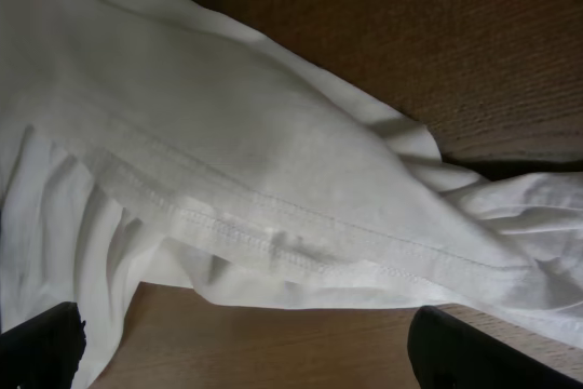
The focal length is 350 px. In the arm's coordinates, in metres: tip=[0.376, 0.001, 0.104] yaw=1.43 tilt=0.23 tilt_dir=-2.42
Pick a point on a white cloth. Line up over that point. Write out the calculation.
White cloth: pixel (235, 182)
Spot straight below the gripper: (277, 217)
Gap right in the image ≈ -0.021 m
Gap up in the image ≈ 0.017 m
Image right, in the arm's axes = (cos(yaw), sin(yaw)) = (cos(1.43), sin(1.43)) = (0.140, 0.990)
Image up, in the arm's axes = (-sin(yaw), cos(yaw)) = (-0.990, 0.140)
Move = gap right × image right + gap up × image up = -0.021 × (0.140, 0.990) + 0.017 × (-0.990, 0.140) = (-0.020, -0.018) m
Target = tip + move = (0.376, 0.001) + (-0.020, -0.018) = (0.356, -0.017) m
Length of the move = √((-0.020)² + (-0.018)²) = 0.027 m
Lined up before the move (within 0.02 m)? 0.027 ≥ 0.02, so no
